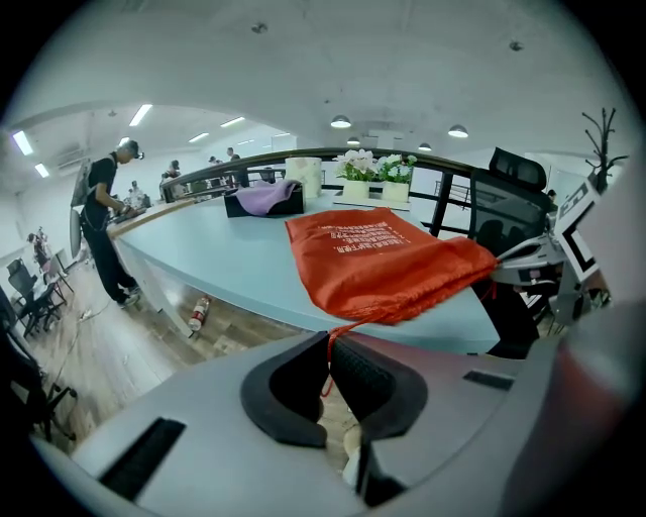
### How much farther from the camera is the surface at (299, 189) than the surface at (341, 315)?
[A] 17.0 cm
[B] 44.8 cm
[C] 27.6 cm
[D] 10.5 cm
C

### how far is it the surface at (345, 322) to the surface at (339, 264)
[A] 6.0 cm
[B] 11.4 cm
A

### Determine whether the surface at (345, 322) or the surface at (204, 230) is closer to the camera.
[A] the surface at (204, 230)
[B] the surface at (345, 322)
B

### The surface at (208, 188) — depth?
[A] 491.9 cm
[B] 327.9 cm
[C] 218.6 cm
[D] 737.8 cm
C

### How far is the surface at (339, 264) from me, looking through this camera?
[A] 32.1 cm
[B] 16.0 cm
B

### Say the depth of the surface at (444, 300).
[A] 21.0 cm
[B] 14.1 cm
B

